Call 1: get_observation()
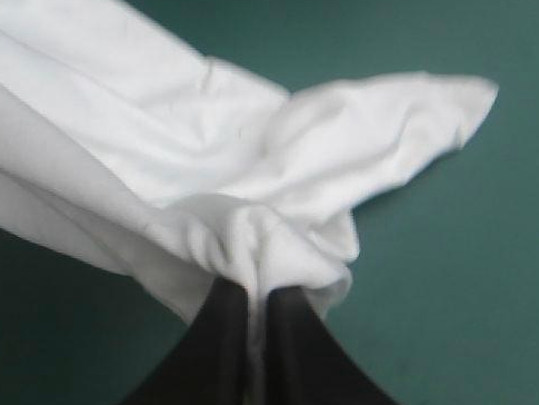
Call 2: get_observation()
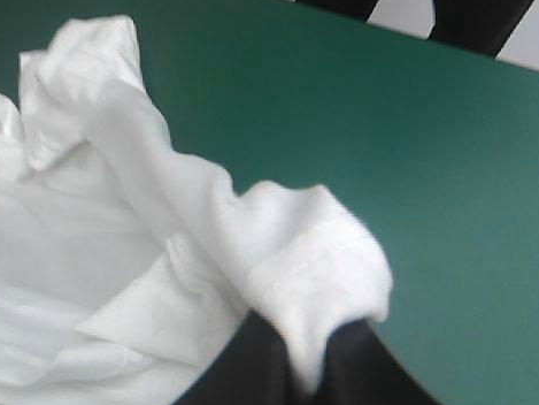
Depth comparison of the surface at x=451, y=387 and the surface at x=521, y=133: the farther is the surface at x=521, y=133.
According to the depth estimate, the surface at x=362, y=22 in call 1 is 0.41 m from the camera.
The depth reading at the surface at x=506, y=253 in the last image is 0.48 m.
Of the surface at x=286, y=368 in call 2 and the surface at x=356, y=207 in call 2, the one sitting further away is the surface at x=356, y=207 in call 2.
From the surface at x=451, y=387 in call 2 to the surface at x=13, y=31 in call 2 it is 0.55 m.
